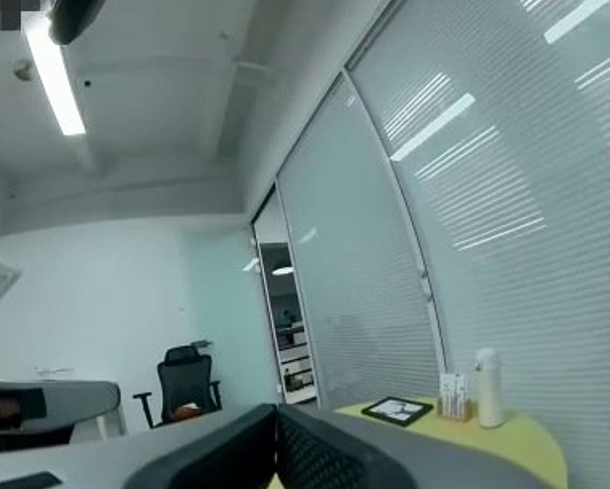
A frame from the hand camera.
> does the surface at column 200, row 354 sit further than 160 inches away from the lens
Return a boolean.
false
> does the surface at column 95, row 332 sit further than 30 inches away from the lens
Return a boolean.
true
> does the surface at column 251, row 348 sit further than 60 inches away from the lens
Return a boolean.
true
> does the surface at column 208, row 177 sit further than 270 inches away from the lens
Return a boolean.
false
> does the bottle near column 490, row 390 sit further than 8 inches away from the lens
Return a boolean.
true
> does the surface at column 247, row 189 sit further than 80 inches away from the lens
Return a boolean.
true
